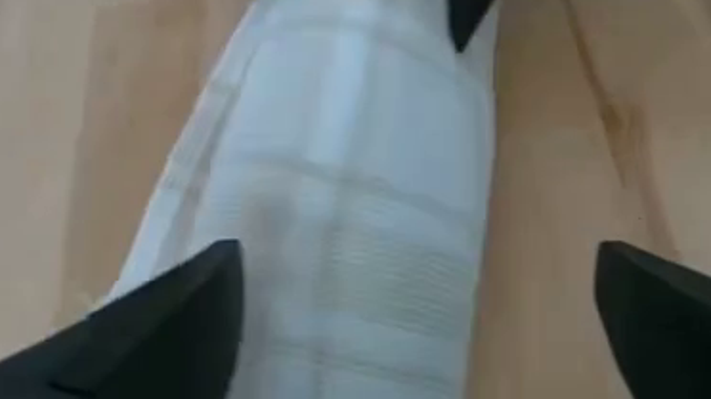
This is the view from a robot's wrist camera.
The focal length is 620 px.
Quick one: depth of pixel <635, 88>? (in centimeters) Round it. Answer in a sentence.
It's about 22 centimeters away.
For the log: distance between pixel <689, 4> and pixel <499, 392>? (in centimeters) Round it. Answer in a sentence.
It comes to 17 centimeters.
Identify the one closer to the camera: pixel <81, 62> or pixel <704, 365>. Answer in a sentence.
I'd say pixel <704, 365>.
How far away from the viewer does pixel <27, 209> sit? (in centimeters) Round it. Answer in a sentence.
It's roughly 24 centimeters from the lens.
